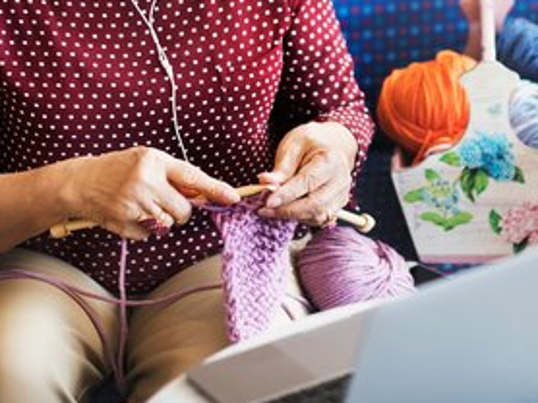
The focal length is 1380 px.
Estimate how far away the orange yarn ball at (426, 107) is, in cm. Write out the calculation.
Edges: (417, 62), (417, 164)
Real size: about 12.9 cm
Apparent size = 164 - 62 = 102 px
Depth = focal length * real size / apparent size = 1380 * 12.9 / 102 = 174.5 cm
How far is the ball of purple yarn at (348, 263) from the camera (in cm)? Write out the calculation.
Edges: (300, 283), (406, 261)
Real size: about 12.5 cm
Apparent size = sqrt((406 - 300)^2 + (283 - 261)^2) = 108 px
Depth = focal length * real size / apparent size = 1380 * 12.5 / 108 = 159.7 cm
